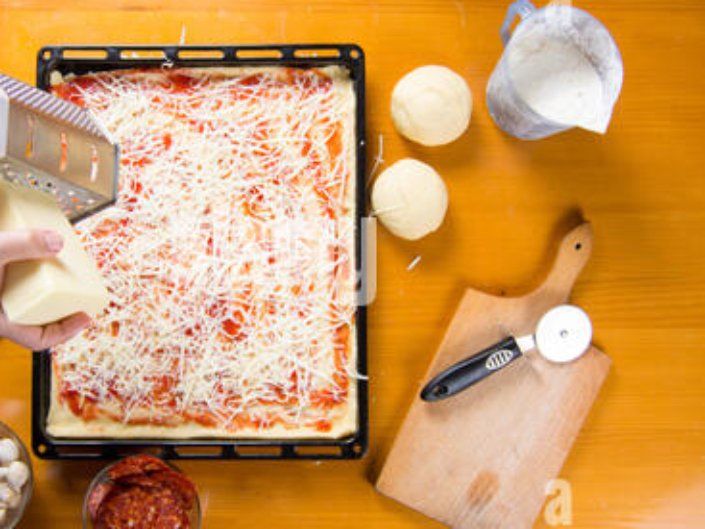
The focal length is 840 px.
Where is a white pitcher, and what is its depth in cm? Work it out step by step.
Location: (554, 72)
Opposite edges: (513, 135), (590, 16)
Apparent size = sqrt((590 - 513)^2 + (135 - 16)^2) = 142 px
Actual size ≈ 15.4 cm
Distance = focal length * actual size / apparent size = 840 * 15.4 / 142 = 91.1 cm
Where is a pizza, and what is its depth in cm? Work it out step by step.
Location: (219, 260)
Opposite edges: (193, 437), (246, 68)
Apparent size = sqrt((246 - 193)^2 + (437 - 68)^2) = 373 px
Actual size ≈ 41.6 cm
Distance = focal length * actual size / apparent size = 840 * 41.6 / 373 = 93.7 cm
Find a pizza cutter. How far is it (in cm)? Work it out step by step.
Location: (546, 339)
Opposite edges: (421, 393), (590, 322)
Apparent size = sqrt((590 - 421)^2 + (393 - 322)^2) = 183 px
Actual size ≈ 20.5 cm
Distance = focal length * actual size / apparent size = 840 * 20.5 / 183 = 94.1 cm
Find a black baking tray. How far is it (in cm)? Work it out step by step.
Location: (214, 60)
Opposite edges: (198, 456), (229, 49)
Apparent size = sqrt((229 - 198)^2 + (456 - 49)^2) = 408 px
Actual size ≈ 45.8 cm
Distance = focal length * actual size / apparent size = 840 * 45.8 / 408 = 94.3 cm
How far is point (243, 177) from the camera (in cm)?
94.7
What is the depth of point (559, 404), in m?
0.96
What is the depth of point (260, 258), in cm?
93.9
